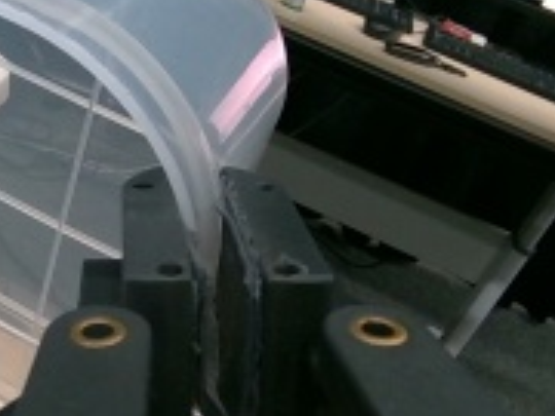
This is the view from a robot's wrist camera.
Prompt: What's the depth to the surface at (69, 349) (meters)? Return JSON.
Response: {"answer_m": 0.07}

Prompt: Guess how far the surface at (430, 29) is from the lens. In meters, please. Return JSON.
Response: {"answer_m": 1.36}

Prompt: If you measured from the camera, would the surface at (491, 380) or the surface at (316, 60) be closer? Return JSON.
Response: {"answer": "surface at (316, 60)"}

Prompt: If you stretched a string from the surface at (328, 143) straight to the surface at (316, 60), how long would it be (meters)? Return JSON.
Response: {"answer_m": 0.92}

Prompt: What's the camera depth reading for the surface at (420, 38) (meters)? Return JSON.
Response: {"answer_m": 1.30}

